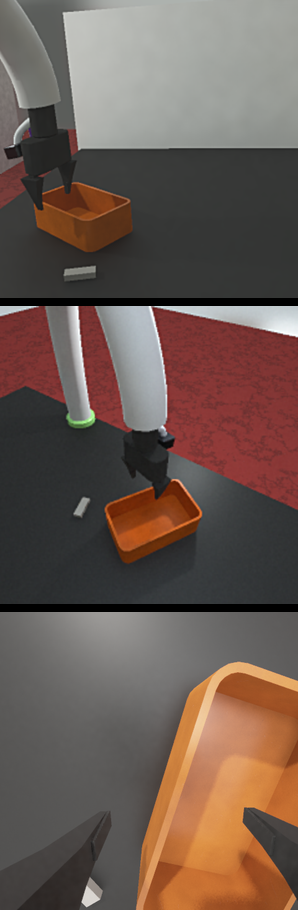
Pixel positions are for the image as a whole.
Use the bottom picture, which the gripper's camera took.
What distance separates the spot at (231,908) from the camera? In cm, please. Just the number.
=> 15.1
how far between the spot at (64,701) and the bin located at (237,767)
In cm, please. Just the number.
=> 16.0
Estimate the real-world distance between the spot at (296,663) and the spot at (295,812). In cm, please. Just the number.
=> 12.3
Distance of the spot at (296,663) from camera < 30 cm?
=> Yes
Depth to the bin located at (237,767), please. In cm, please. Just the number.
=> 15.8
How far apart are the spot at (149,674) and the spot at (231,908) in real space, point to point? In cm, please. Just the number.
=> 21.3
